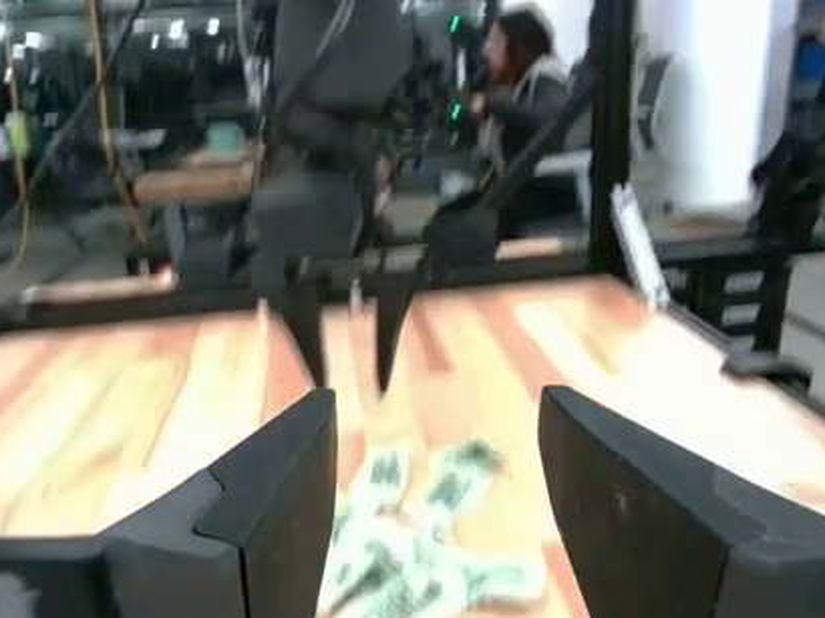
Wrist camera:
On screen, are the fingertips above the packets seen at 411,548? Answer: yes
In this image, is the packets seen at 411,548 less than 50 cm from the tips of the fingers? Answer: yes
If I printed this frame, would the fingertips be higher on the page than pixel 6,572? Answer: yes
